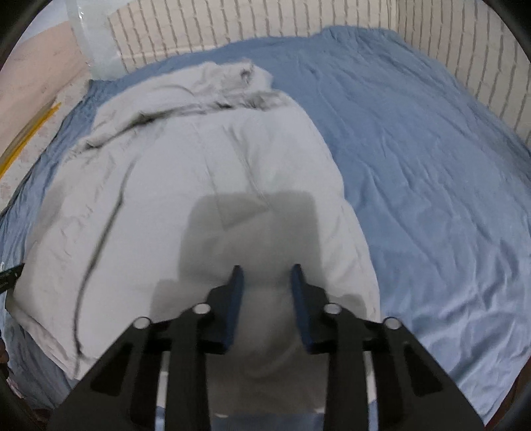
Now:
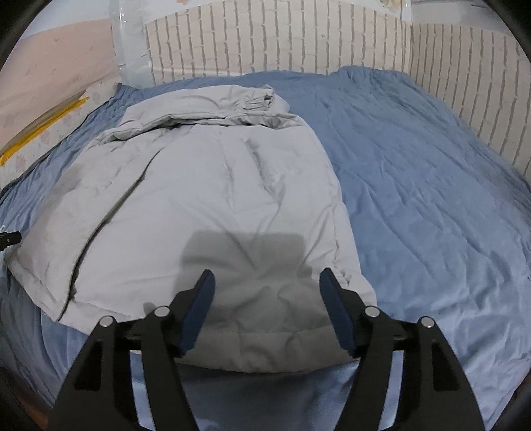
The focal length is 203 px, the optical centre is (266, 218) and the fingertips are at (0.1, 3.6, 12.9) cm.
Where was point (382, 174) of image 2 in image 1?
[384, 152]
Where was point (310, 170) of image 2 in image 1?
[304, 157]
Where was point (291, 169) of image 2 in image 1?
[282, 158]
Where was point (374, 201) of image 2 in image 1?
[378, 188]
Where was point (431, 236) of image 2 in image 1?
[441, 226]
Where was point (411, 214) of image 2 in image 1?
[419, 201]
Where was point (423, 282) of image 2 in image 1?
[432, 286]
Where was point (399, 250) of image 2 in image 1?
[407, 249]
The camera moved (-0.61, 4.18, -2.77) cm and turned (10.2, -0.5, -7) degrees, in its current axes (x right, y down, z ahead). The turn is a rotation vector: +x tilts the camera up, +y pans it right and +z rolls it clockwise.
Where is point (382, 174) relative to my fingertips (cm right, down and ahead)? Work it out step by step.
In image 1: (384, 152)
Lens distortion: large, but it mostly cancels out here
Without the rotation = (384, 152) rotated by (-10.2, 0.5, 7) degrees = (387, 204)
Disparity in y = 204 - 174 = 30 px
Pixels from centre = 204 - 218 = -14 px
Depth = (focal length * move down - pixels from centre * move ahead) / disparity = (203 * 4.18 - (-14) * (-2.77)) / 30 = (848.54 - 38.78) / 30 = 809.76 / 30 = 27.0 cm
Right of the camera ~ 17.8 cm
Down from the camera ~ -6.9 cm
Offset = (right, down, depth) - fingertips = (17.8, -6.9, 27.0) - (0.1, 3.6, 12.9) = (17.7, -10.5, 14.1) cm
Between the fingers? no
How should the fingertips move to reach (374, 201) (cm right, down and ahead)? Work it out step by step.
In image 1: (378, 188)
Lens distortion: large, but it mostly cancels out here
Without the rotation = (378, 188) rotated by (-10.2, 0.5, 7) degrees = (380, 238)
Disparity in y = 238 - 201 = 37 px
Pixels from centre = 238 - 218 = 20 px
Depth = (focal length * move down - pixels from centre * move ahead) / disparity = (203 * 4.18 - 20 * (-2.77)) / 37 = (848.54 - (-55.4)) / 37 = 903.94 / 37 = 24.4 cm
Right of the camera ~ 14.5 cm
Down from the camera ~ -2.3 cm
Offset = (right, down, depth) - fingertips = (14.5, -2.3, 24.4) - (0.1, 3.6, 12.9) = (14.4, -5.9, 11.5) cm
Between the fingers? no
